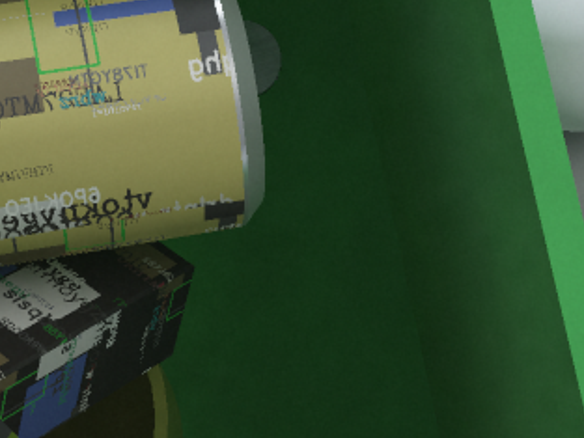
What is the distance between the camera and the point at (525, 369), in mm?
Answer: 337
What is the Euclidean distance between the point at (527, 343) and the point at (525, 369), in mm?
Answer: 9
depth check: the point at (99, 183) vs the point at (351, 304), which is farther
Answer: point at (351, 304)
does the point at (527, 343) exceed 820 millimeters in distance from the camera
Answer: no
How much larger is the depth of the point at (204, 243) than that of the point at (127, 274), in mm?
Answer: 127
